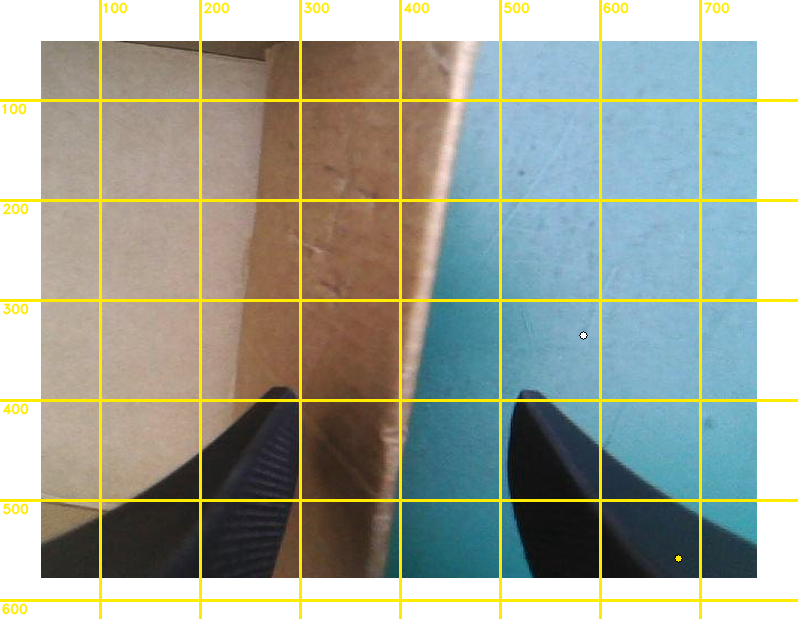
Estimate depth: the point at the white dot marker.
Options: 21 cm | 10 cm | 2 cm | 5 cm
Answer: 21 cm
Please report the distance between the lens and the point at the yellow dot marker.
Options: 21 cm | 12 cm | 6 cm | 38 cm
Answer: 6 cm
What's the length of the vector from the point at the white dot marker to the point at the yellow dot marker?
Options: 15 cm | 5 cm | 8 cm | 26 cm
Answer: 15 cm
